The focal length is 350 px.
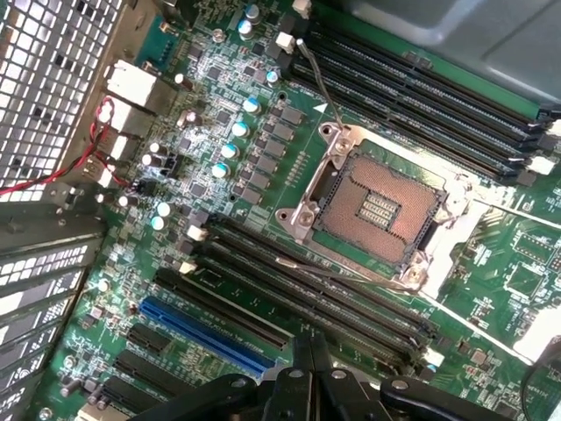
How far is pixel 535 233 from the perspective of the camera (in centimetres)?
19.3

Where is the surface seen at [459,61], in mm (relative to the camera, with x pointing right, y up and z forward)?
(98, 84, 187)

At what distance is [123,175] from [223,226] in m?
0.071

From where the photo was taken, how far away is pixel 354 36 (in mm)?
193

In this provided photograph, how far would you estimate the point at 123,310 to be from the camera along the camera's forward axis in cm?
22.3

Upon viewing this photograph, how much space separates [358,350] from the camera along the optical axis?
20.2 centimetres

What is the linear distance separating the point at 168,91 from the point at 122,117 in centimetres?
3.1

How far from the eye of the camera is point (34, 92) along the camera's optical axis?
0.148 meters

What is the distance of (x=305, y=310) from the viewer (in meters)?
0.211

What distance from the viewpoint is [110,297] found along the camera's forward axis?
22.3cm

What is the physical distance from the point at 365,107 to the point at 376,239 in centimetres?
7.5

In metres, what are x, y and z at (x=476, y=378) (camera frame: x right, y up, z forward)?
(0.116, -0.097, 0.202)

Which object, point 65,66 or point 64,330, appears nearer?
point 65,66

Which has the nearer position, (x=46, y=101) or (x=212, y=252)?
(x=46, y=101)

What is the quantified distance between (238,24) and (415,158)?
12.9 cm

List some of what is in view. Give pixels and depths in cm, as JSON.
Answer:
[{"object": "motherboard", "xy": [218, 158], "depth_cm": 20.9}]

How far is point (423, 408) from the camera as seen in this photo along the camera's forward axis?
9.1 cm

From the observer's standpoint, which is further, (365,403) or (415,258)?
(415,258)
